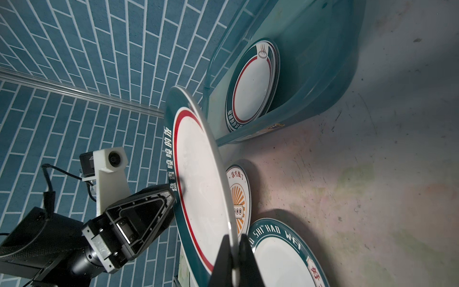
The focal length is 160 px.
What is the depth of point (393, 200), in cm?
15.1
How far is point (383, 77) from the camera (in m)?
0.171
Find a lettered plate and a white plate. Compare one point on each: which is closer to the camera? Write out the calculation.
Lettered plate: pixel (289, 266), depth ≈ 23.5 cm
White plate: pixel (239, 186), depth ≈ 35.6 cm
Comparison: 23.5 < 35.6
Closer to the camera: lettered plate
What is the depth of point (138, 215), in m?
0.201
